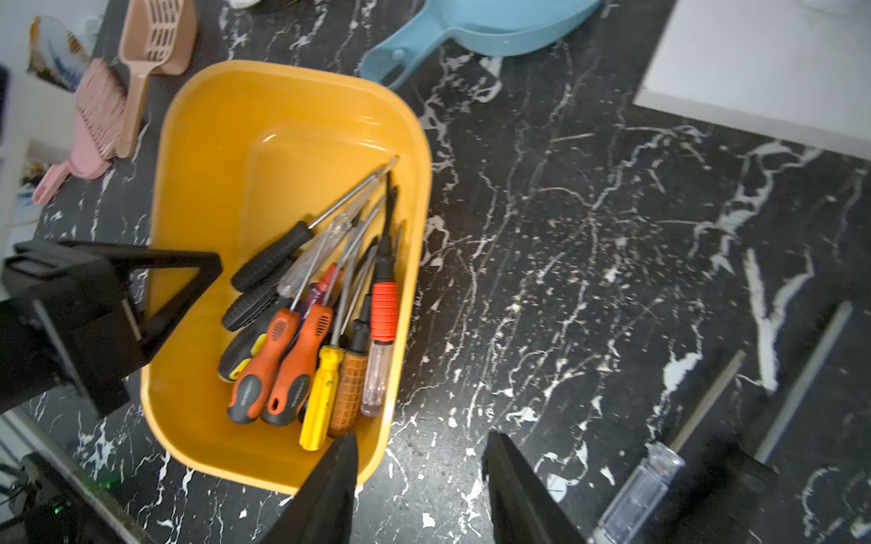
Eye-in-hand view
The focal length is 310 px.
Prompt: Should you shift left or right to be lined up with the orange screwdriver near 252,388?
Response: Left.

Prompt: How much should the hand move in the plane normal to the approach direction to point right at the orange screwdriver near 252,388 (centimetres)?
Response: Left: 12.0cm, down: 7.1cm.

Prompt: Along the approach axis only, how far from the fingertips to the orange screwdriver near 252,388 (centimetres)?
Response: ~9.3cm.

